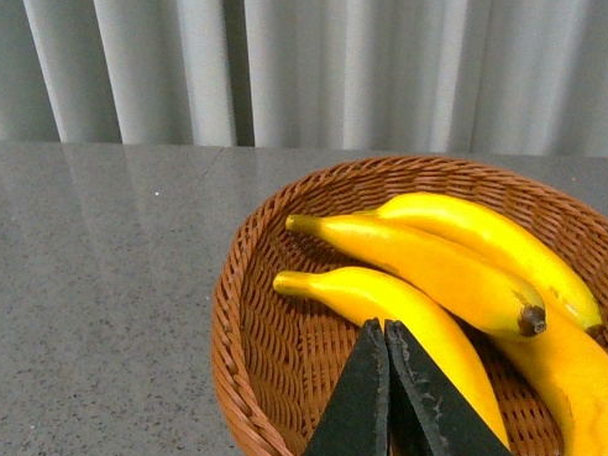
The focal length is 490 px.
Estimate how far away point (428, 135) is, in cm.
64.9
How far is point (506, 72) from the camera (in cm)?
60.6
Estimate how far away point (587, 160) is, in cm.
60.5
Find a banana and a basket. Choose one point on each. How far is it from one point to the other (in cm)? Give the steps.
Banana: pixel (491, 298), depth ≈ 24.1 cm
Basket: pixel (279, 347), depth ≈ 29.0 cm
Difference across the image ≈ 11.4 cm
Depth difference = 29.0 - 24.1 = 4.9 cm
Straight-line distance = √(difference across the image² + depth difference²) = √(11.4² + 4.9²) = 12.4 cm
